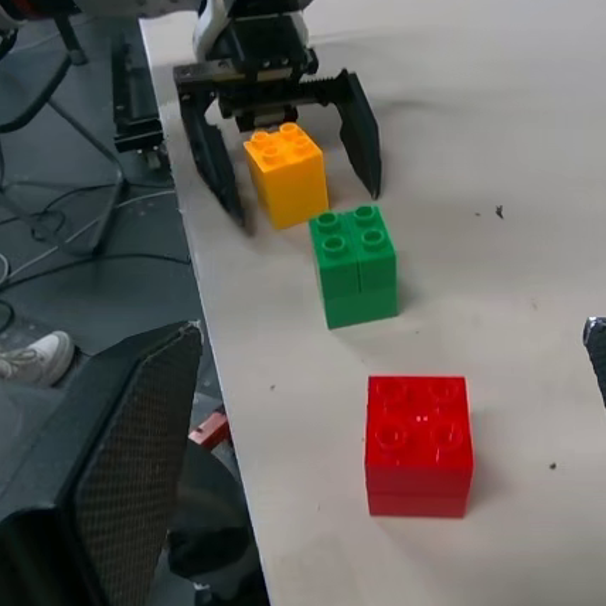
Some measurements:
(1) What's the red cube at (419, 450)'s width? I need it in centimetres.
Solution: approx. 3.1 centimetres
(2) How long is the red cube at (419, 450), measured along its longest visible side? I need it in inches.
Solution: approx. 1.7 inches
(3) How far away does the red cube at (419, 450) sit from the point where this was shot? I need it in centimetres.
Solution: approx. 16.1 centimetres
